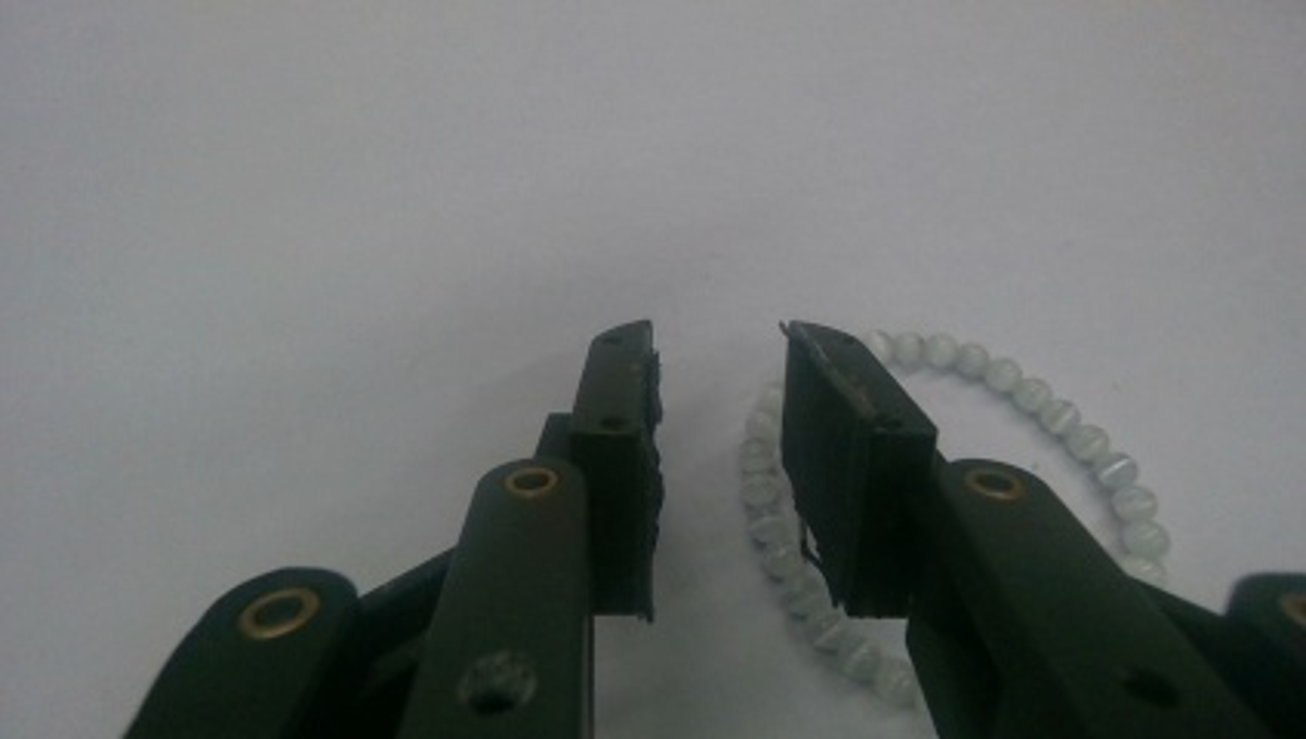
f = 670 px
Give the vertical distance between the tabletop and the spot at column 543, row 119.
0.0 cm
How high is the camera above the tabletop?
10.7 cm
